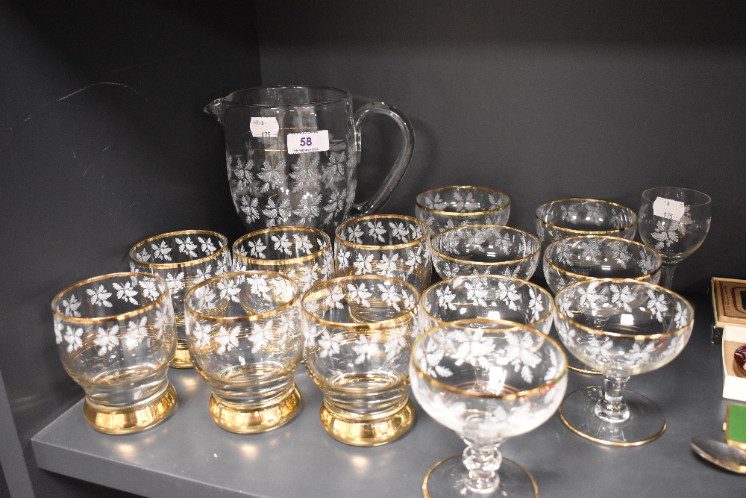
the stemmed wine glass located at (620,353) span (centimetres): 11.7
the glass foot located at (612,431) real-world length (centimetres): 7.4
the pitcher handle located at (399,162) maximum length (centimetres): 9.1
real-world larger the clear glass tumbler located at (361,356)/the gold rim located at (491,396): clear glass tumbler
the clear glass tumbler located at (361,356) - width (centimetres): 7.1
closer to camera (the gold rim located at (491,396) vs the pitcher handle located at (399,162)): gold rim
